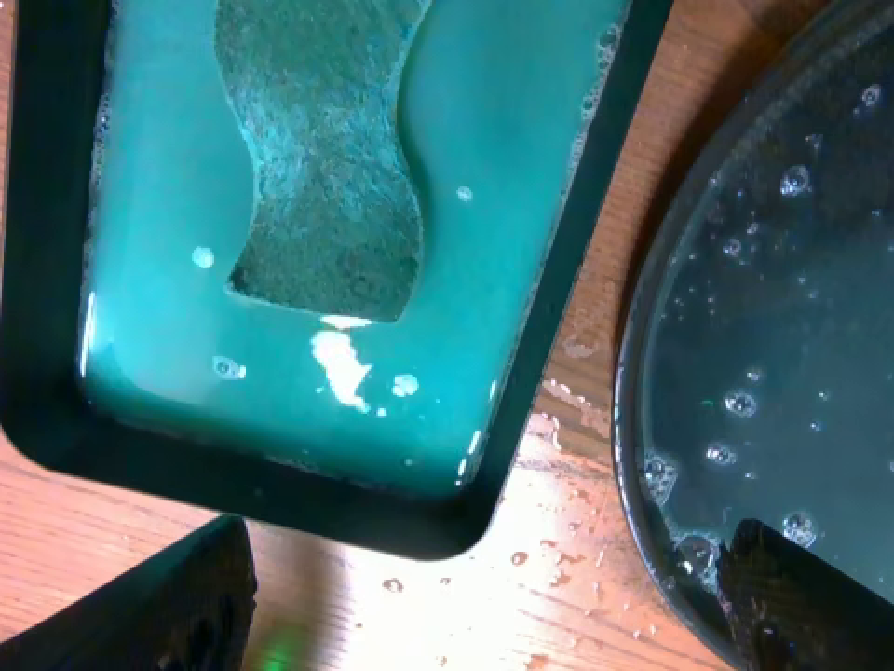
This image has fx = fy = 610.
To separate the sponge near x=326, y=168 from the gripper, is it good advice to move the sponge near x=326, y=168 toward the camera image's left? yes
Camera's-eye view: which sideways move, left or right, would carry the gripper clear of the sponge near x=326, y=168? right
